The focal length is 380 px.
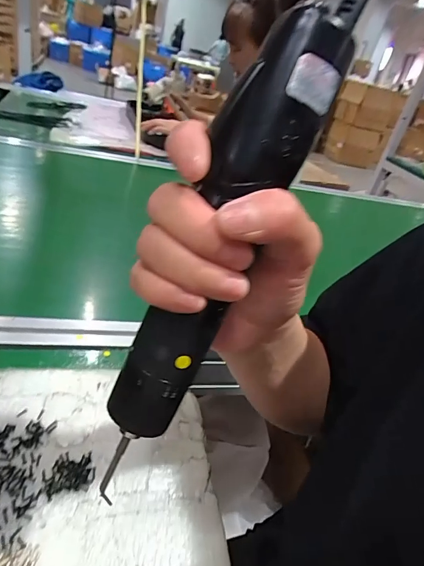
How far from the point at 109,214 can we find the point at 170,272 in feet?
2.602

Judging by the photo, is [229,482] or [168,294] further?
[229,482]

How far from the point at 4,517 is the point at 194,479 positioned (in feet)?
0.426

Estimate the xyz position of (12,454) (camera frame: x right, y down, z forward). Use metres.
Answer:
(-0.145, 0.124, 0.278)

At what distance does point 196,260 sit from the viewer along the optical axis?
15.2 centimetres

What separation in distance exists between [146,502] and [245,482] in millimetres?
721

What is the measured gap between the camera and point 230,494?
90.9 centimetres

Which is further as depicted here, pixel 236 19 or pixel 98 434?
pixel 236 19

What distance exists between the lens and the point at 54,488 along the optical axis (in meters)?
0.267

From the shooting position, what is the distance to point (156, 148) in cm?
101.6

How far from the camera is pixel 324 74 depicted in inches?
5.87

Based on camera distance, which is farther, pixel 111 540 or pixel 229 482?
pixel 229 482

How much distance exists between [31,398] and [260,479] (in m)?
0.749

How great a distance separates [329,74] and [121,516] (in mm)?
286

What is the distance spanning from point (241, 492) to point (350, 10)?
0.964 m

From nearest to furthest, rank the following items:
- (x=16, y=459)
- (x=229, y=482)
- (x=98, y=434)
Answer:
(x=16, y=459)
(x=98, y=434)
(x=229, y=482)

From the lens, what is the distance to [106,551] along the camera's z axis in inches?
9.66

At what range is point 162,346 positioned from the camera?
17.0 centimetres

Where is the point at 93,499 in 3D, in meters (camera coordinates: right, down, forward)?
(-0.082, 0.149, 0.267)

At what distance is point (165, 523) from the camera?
10.48 inches

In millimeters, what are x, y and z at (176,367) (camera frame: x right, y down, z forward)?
(-16, 37, 171)

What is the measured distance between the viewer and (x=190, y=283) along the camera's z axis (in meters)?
0.154

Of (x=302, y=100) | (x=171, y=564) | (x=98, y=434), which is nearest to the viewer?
(x=302, y=100)
